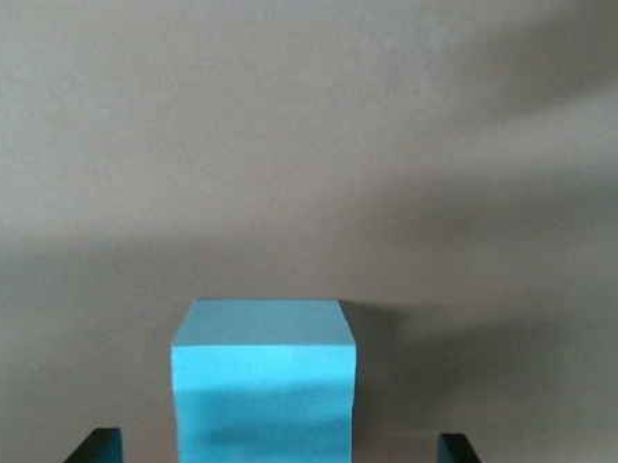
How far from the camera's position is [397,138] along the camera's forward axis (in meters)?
0.22

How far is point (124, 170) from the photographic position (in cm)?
21.6

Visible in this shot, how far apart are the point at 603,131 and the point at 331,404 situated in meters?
0.17

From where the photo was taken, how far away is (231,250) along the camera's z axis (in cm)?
22.3

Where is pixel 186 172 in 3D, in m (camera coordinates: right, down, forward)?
(-0.049, -0.023, 0.218)

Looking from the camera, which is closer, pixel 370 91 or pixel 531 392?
pixel 370 91

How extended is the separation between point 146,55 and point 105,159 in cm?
4.4

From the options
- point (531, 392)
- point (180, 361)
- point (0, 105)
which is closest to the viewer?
point (180, 361)

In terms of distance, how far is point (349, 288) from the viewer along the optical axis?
22.9 cm

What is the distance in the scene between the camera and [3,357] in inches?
8.74

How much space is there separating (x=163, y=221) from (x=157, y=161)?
0.02 metres

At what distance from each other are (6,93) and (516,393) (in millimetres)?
250

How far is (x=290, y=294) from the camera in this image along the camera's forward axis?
0.745 feet

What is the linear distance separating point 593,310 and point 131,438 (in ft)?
0.70

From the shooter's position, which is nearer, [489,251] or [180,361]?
[180,361]

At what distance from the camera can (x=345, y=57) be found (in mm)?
216

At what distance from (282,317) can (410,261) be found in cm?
6.5

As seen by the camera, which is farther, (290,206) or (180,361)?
(290,206)

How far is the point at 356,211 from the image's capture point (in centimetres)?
22.4

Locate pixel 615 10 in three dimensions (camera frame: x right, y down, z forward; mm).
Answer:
(126, -91, 221)

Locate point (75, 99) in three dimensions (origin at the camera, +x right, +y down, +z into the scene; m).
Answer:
(-0.091, -0.051, 0.211)

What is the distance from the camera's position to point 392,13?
0.21m

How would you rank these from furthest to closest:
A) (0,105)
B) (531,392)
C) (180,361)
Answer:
(531,392) > (0,105) > (180,361)
